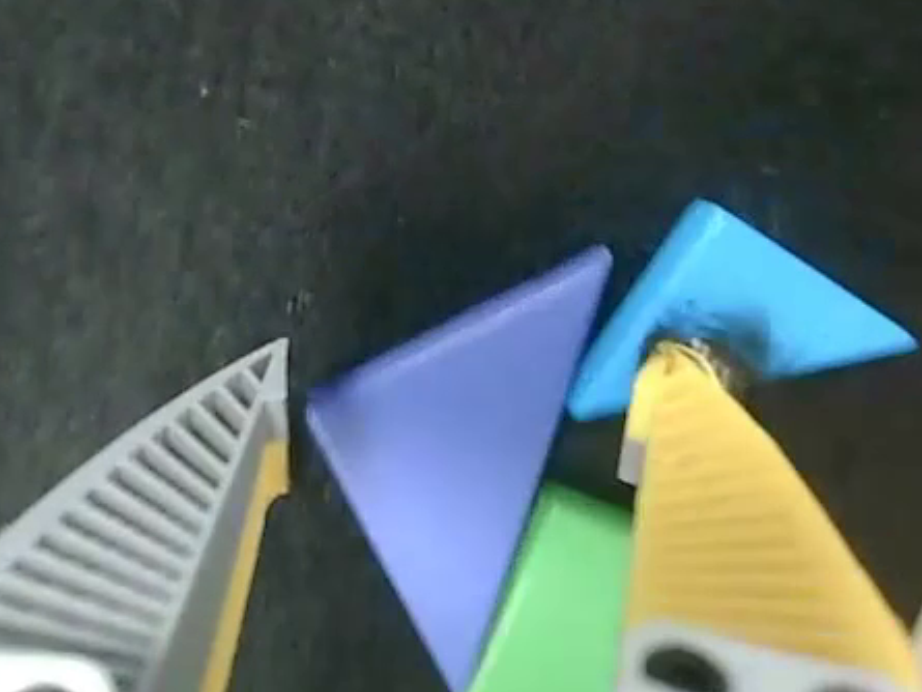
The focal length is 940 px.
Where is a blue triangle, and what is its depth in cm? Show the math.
Position in the image: (748, 311)
Edge pixels: (705, 201), (739, 362)
Span in pixels = sqrt((739 - 705)^2 + (362 - 201)^2) = 165 px
Physical span: about 2.2 cm
Depth = focal length * physical span / span in pixels = 940 * 2.2 / 165 = 12.5 cm
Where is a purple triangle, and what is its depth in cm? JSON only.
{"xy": [461, 444], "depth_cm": 12.4}
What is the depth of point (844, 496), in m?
0.139
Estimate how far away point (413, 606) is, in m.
0.130
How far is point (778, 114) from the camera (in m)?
0.128
